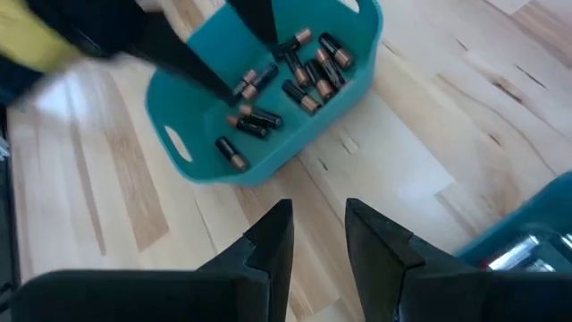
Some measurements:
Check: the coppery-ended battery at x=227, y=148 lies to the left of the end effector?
yes
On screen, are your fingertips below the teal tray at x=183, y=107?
Yes.
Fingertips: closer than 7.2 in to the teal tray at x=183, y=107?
no
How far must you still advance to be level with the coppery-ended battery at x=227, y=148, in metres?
0.196 m ahead.
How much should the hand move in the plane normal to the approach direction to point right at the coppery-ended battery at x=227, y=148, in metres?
Shift 0.078 m left and 0.035 m down.
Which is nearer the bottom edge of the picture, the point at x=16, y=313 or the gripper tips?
The point at x=16, y=313 is closer to the bottom edge than the gripper tips.
